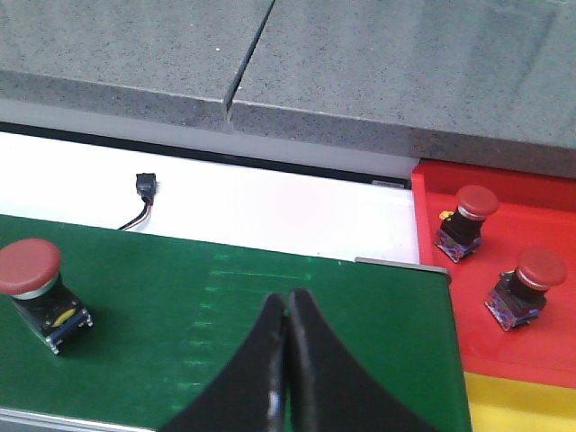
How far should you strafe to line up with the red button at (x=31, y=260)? Left by 15.7 cm
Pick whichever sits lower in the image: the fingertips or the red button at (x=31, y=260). The fingertips
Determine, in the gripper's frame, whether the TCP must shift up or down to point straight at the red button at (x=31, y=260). Down
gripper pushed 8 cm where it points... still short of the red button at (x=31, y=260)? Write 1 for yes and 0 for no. 1
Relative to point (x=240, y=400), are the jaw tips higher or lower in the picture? Higher
